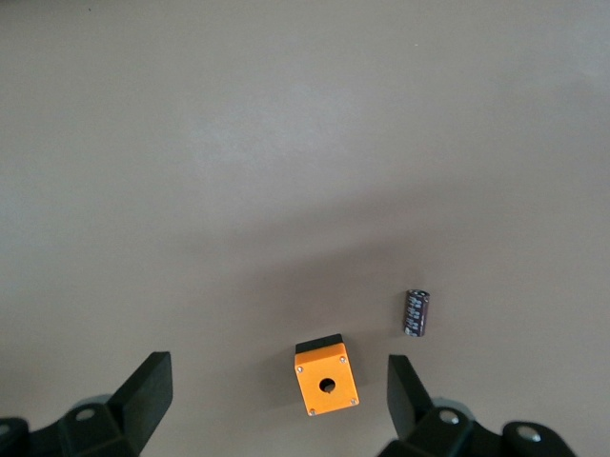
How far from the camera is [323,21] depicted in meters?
0.48

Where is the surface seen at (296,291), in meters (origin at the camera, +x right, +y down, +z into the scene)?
(-0.015, 0.090, 0.537)

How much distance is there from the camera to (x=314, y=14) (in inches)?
18.70

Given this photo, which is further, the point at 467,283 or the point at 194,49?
the point at 467,283

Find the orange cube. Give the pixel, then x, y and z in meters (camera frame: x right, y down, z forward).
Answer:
(326, 378), at (0.026, 0.204, 0.504)

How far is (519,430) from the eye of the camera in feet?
0.32

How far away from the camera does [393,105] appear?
1.627ft

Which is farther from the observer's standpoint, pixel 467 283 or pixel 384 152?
pixel 467 283

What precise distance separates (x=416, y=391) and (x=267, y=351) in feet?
1.51

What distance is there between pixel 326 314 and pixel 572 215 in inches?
15.11

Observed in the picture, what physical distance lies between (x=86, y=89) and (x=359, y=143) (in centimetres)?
37.1

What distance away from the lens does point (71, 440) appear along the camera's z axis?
0.10m

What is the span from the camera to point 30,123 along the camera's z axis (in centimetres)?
48.9

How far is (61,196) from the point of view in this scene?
0.51 metres

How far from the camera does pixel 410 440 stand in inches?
3.78

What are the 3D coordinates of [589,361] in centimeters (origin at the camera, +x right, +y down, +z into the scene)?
(43.8, 20.4, 56.7)

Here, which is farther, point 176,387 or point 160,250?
point 176,387

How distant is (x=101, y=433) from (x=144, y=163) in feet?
1.50
